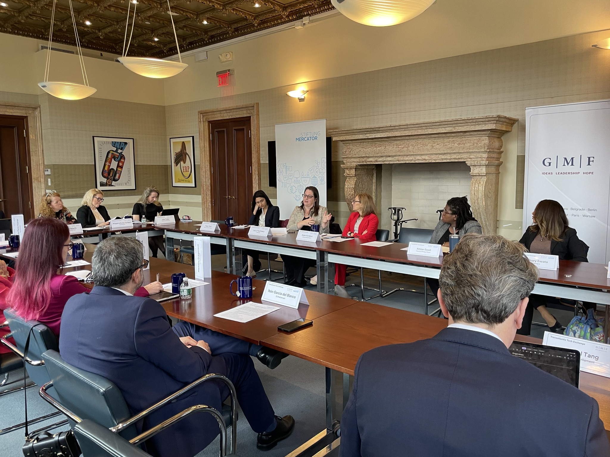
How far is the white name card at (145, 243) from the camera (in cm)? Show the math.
Edges: (140, 232), (144, 270)
Actual size ≈ 28.9 cm
Size in pixels = √((144 - 140)² + (270 - 232)²) = 38 px
Focal length ≈ 460 px
Depth = focal length · actual size / size in pixels = 460 · 28.9 / 38 = 349.8 cm
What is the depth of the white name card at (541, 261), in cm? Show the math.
Edges: (524, 254), (558, 257)
Actual size ≈ 24.2 cm
Size in pixels = √((558 - 524)² + (257 - 254)²) = 34 px
Depth = focal length · actual size / size in pixels = 460 · 24.2 / 34 = 327.4 cm
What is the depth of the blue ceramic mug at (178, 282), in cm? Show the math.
Edges: (178, 272), (178, 294)
Actual size ≈ 12.7 cm
Size in pixels = 294 - 272 = 22 px
Depth = focal length · actual size / size in pixels = 460 · 12.7 / 22 = 265.5 cm
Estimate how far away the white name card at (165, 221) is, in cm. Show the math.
Edges: (154, 221), (175, 219)
Actual size ≈ 29.3 cm
Size in pixels = √((175 - 154)² + (221 - 219)²) = 21 px
Depth = focal length · actual size / size in pixels = 460 · 29.3 / 21 = 641.8 cm
